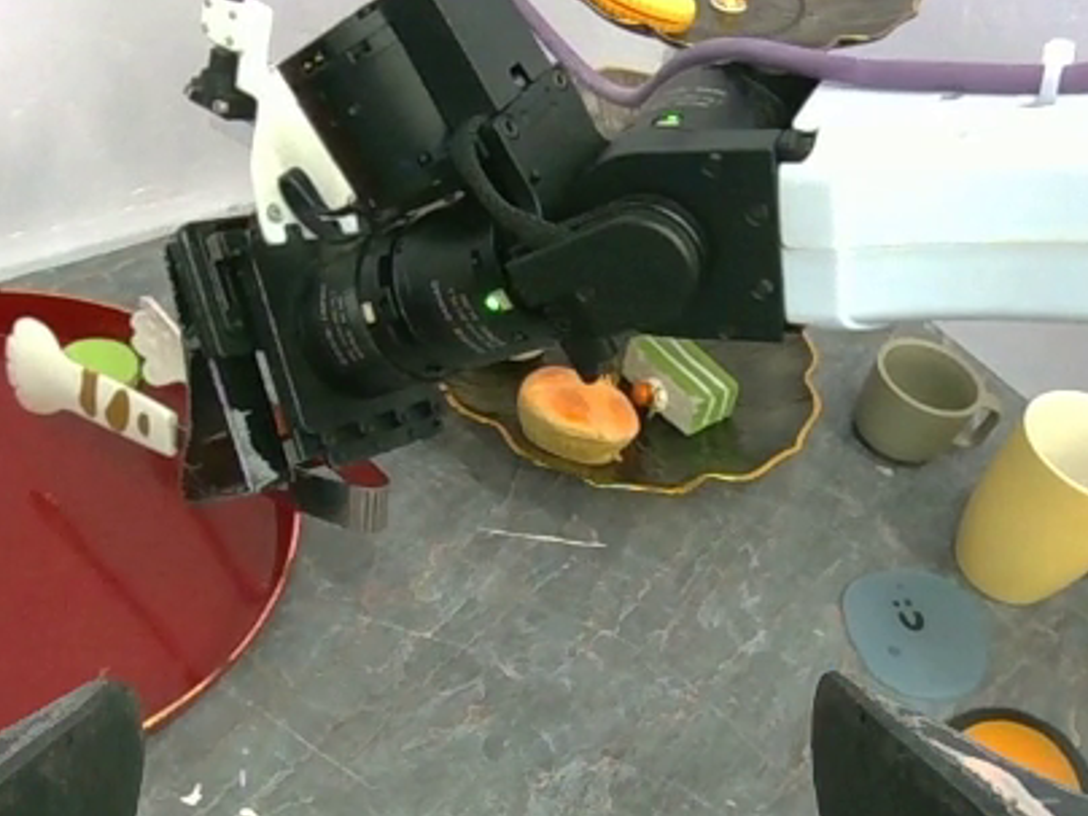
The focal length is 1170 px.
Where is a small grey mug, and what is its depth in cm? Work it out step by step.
Location: (925, 402)
Opposite edges: (891, 464), (942, 348)
Apparent span = √((942 − 891)² + (464 − 348)²) = 127 px
Actual span ≈ 8.1 cm
Depth = focal length × actual span / apparent span = 1170 × 8.1 / 127 = 74.6 cm
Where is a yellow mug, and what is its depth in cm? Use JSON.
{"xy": [1062, 488], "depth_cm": 58.1}
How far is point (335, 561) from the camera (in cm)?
59.5
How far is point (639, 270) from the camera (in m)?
0.321
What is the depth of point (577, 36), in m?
0.871
